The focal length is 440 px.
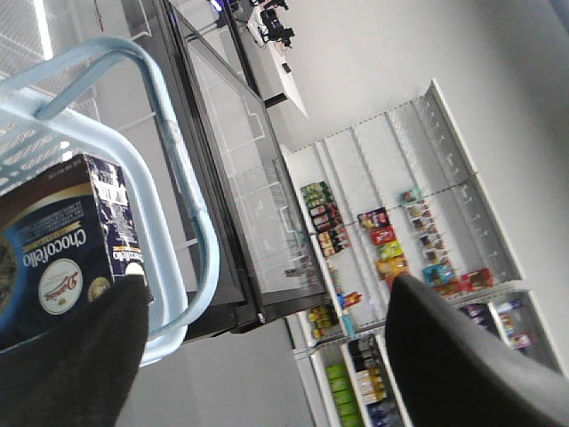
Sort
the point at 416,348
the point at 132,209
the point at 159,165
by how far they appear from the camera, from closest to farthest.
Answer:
the point at 416,348
the point at 132,209
the point at 159,165

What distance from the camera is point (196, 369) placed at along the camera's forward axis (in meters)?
2.314

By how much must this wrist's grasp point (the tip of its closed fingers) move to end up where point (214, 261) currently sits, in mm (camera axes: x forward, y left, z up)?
(112, 32, -6)

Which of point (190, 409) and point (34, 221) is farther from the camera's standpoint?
point (190, 409)

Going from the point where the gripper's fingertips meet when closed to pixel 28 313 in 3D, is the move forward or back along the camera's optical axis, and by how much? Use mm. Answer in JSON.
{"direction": "forward", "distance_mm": 196}

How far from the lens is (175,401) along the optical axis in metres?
2.047

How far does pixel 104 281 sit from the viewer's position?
0.299 m

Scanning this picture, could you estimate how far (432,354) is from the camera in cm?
9.6

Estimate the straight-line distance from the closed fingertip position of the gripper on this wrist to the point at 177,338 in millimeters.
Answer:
252

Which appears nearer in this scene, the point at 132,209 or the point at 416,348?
the point at 416,348

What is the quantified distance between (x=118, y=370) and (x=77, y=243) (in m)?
0.240

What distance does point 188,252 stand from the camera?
87.3cm

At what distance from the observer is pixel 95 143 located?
1.236ft

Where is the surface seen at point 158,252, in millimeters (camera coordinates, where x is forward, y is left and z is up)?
(393, 103, -52)

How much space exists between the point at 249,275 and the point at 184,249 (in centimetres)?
19.9

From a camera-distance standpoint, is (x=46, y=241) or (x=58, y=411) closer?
(x=58, y=411)

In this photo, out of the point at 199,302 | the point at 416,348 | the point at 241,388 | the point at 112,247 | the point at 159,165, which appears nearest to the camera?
the point at 416,348

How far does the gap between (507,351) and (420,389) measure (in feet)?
0.083

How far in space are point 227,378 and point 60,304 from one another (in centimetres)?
249.4

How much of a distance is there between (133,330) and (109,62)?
0.737ft

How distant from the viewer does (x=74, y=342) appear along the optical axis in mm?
80

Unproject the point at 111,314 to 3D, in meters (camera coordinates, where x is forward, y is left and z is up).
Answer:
(0.092, 0.034, -0.025)

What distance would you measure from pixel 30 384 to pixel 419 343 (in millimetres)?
79

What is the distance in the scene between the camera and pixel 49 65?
0.290 metres

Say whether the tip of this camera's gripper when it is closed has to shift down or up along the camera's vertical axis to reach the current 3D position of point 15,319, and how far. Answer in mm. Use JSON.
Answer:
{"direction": "down", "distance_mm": 60}

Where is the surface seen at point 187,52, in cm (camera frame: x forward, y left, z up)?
(123.1, 24.2, 39.3)

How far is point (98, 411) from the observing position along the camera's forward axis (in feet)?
0.290
